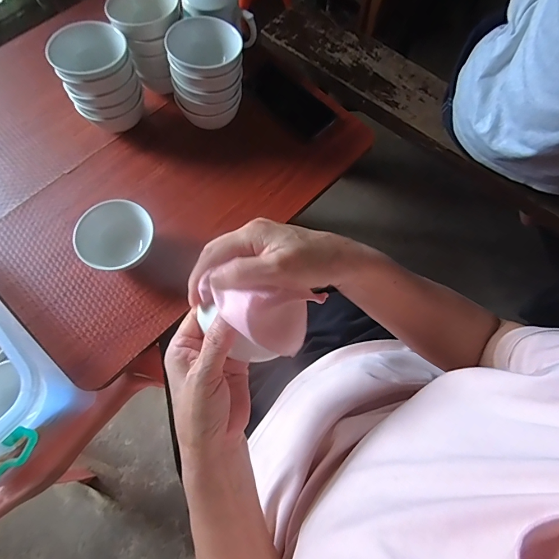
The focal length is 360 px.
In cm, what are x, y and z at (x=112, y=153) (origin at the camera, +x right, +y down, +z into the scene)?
(-25.7, -19.4, 55.0)

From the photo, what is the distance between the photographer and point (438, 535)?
202 millimetres

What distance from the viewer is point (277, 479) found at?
13.62 inches

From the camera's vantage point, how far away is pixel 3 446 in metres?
0.373

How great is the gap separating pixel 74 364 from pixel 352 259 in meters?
0.375

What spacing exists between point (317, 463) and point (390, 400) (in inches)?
3.79

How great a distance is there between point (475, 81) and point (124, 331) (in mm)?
586

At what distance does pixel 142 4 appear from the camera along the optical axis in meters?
0.496

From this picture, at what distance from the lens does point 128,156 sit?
1.811ft

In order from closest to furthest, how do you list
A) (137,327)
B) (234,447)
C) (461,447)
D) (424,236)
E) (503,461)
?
(503,461), (461,447), (234,447), (137,327), (424,236)

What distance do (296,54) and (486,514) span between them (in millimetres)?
742

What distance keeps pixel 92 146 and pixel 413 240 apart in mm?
919

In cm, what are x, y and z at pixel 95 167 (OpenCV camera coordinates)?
(-28.0, -16.9, 54.3)

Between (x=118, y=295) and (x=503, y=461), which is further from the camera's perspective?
(x=118, y=295)

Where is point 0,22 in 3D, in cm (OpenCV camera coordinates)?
(-88.0, -81.2, 113.3)

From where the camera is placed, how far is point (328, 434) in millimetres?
353

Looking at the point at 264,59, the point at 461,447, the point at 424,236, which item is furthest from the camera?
the point at 424,236

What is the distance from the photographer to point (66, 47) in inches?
18.32

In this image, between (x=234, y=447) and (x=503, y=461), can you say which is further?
(x=234, y=447)

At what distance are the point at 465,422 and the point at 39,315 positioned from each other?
495 mm

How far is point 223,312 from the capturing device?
0.261 meters

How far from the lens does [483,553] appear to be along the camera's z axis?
183 mm

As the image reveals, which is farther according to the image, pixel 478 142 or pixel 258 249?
pixel 478 142
